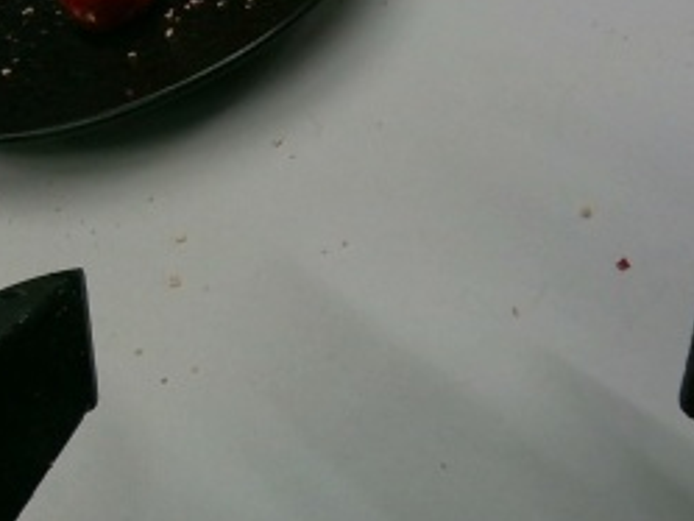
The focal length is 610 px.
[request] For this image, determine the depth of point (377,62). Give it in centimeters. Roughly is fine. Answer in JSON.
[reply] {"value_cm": 18}
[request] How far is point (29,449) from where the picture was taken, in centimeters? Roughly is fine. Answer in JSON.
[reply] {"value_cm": 7}
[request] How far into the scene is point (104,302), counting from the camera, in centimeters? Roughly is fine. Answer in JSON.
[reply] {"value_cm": 16}
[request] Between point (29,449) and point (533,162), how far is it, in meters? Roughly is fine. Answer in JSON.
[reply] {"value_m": 0.13}
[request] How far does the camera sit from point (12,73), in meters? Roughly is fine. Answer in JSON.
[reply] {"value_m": 0.19}
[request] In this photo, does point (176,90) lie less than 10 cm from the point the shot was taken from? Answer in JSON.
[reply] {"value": false}
